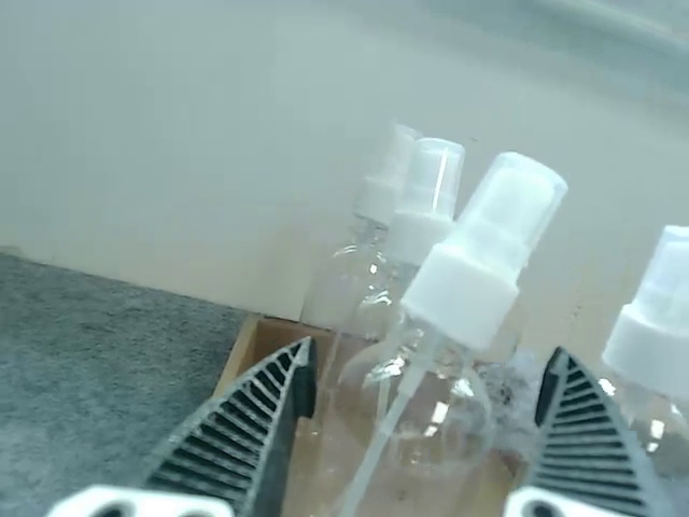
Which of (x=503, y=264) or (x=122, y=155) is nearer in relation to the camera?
(x=503, y=264)

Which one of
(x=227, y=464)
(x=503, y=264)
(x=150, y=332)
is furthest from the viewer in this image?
(x=150, y=332)

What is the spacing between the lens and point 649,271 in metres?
0.133

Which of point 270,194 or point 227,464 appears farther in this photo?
point 270,194

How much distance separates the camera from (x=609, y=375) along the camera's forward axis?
0.468 feet

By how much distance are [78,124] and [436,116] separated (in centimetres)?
23.7

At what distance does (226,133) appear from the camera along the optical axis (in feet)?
1.064

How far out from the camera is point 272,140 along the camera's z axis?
326mm

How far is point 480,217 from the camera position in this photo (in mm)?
118

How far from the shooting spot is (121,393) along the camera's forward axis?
0.230 meters

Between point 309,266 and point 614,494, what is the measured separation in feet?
0.939

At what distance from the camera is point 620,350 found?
0.444ft

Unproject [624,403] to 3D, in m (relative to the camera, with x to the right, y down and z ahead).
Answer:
(0.075, 0.041, 0.137)

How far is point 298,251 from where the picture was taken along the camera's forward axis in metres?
0.348

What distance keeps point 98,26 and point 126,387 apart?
224 millimetres

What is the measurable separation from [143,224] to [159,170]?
0.132 feet

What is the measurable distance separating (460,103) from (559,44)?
7.1 centimetres

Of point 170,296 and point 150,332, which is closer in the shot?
point 150,332

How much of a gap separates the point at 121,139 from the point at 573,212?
31.4 cm

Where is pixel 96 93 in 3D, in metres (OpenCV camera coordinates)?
(-0.169, -0.107, 0.315)

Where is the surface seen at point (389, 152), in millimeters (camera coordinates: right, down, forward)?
(14, -46, 209)

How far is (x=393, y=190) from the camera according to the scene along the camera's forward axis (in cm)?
20.5

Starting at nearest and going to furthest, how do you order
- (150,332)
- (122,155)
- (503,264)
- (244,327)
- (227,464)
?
(227,464)
(503,264)
(244,327)
(150,332)
(122,155)
